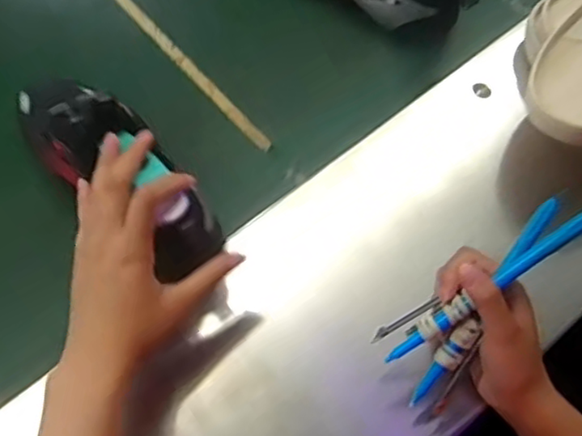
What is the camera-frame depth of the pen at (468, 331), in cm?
43.9
